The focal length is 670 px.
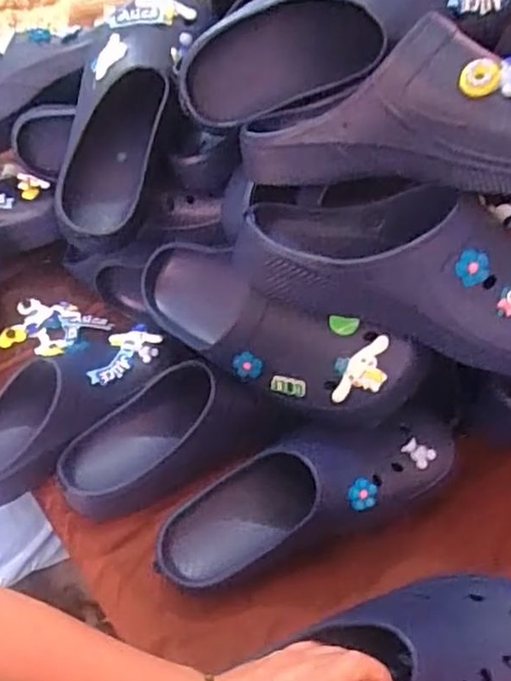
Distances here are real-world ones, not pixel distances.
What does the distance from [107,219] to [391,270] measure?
33.5cm

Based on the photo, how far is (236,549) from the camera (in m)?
0.557

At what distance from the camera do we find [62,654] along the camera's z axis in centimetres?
39.7

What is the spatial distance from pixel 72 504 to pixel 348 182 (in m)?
0.391

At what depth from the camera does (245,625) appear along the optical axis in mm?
561

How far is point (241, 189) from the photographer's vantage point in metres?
0.606

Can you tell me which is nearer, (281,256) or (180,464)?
(281,256)

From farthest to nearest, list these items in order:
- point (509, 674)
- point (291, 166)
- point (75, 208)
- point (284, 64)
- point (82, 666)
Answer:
1. point (75, 208)
2. point (284, 64)
3. point (291, 166)
4. point (509, 674)
5. point (82, 666)

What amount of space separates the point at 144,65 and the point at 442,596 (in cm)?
56.3

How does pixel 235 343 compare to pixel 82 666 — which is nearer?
pixel 82 666

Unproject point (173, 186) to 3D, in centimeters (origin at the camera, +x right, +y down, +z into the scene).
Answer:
(-9.1, -16.8, 74.7)

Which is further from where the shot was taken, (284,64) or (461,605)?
(284,64)

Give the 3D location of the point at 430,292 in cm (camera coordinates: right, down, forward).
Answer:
(12.7, -3.4, 49.6)

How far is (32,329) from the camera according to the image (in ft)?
2.683

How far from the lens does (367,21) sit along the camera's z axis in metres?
0.561

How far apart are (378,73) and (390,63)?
10mm

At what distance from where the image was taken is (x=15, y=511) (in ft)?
2.660

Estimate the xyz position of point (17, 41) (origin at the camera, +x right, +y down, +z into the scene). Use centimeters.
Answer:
(-29.4, -36.8, 84.5)

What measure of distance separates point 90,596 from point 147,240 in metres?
0.388

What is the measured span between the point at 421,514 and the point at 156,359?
0.308 metres

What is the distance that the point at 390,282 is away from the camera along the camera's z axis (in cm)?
49.9

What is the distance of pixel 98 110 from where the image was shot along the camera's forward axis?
700 millimetres

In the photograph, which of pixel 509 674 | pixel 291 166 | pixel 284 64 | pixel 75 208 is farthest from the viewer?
pixel 75 208
